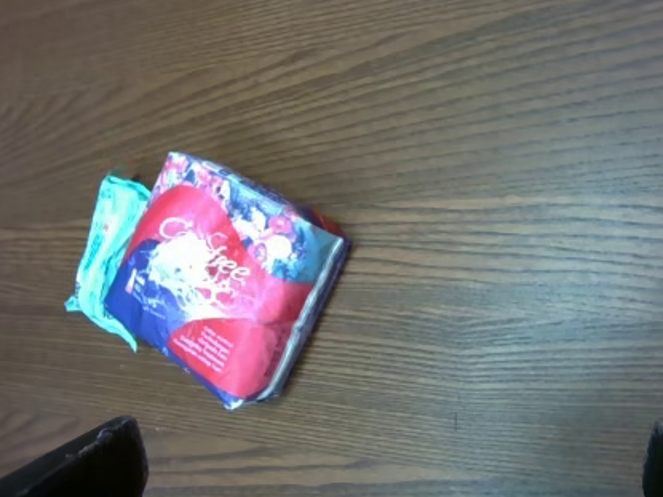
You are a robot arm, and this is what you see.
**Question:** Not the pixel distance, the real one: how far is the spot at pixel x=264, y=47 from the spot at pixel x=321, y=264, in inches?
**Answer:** Around 7.6 in, point to point.

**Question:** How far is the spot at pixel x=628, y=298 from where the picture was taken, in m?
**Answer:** Roughly 0.266 m.

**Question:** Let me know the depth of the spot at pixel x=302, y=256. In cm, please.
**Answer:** 30.8 cm, roughly.

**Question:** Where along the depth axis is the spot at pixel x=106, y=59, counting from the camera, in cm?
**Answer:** Estimated at 49.0 cm.

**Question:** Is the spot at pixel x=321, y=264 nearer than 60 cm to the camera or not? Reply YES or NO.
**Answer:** YES

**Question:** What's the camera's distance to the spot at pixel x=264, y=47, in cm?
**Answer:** 40.9 cm from the camera.

